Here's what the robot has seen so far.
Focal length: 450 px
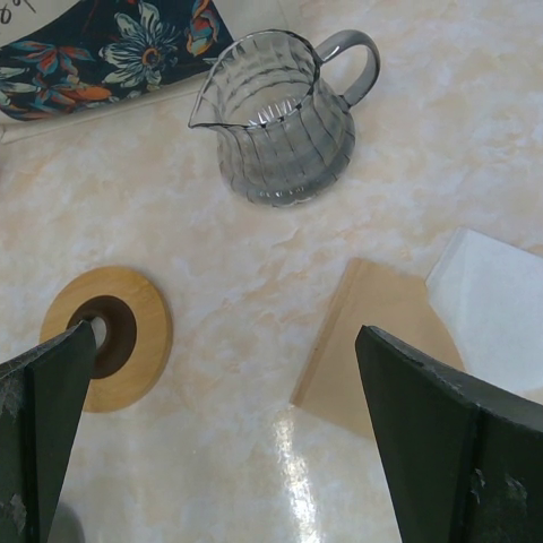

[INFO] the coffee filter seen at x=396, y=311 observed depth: 0.302 m.
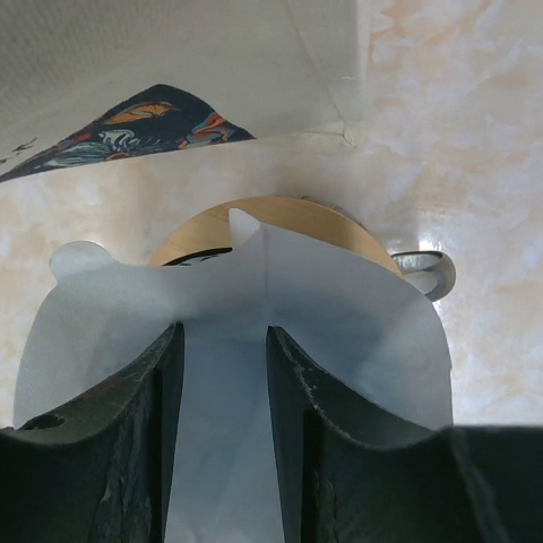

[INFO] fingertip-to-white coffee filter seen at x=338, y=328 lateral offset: 0.038 m to the right.
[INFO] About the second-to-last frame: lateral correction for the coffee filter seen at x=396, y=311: Right.
